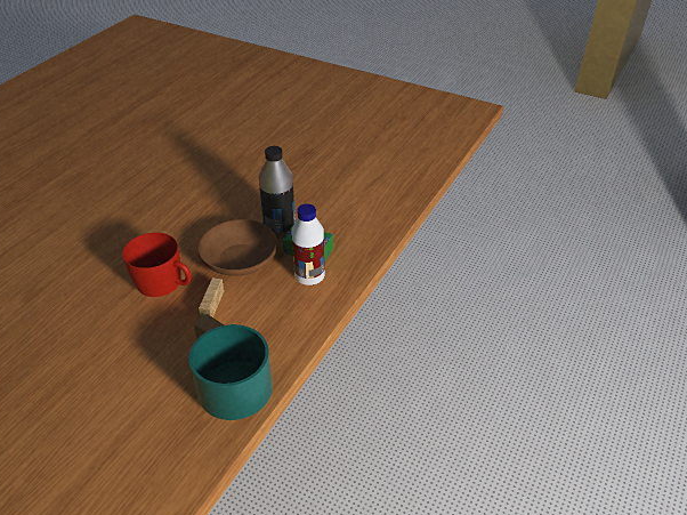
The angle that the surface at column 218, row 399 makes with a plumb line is 0°.
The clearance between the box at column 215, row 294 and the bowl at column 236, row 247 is 1.6 cm.
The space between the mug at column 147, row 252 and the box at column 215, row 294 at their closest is 3.2 cm.
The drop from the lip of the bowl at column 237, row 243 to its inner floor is 3.2 cm.
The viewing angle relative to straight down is 48°.
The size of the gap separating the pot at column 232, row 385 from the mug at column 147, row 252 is 16.4 cm.
